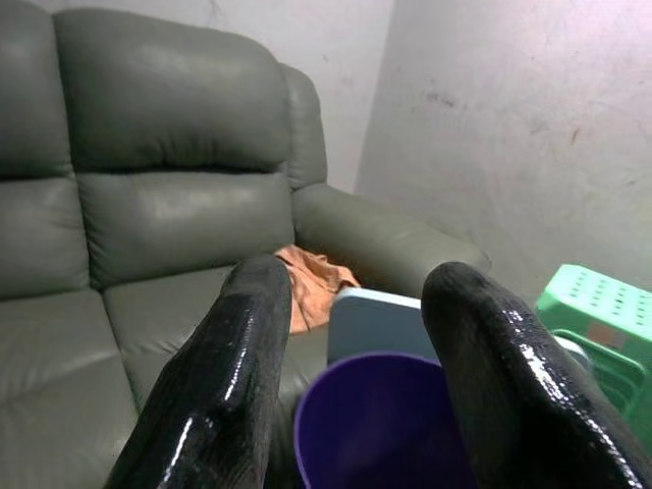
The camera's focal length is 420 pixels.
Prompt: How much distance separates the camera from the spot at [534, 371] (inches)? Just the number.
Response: 2.4

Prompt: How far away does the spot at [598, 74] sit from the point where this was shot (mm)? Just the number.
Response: 1040

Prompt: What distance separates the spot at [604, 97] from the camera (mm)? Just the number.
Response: 1033

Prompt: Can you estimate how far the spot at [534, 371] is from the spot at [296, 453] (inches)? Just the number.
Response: 15.4

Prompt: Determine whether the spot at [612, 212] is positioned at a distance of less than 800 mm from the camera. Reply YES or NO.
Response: NO

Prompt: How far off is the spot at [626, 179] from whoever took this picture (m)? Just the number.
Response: 1.007

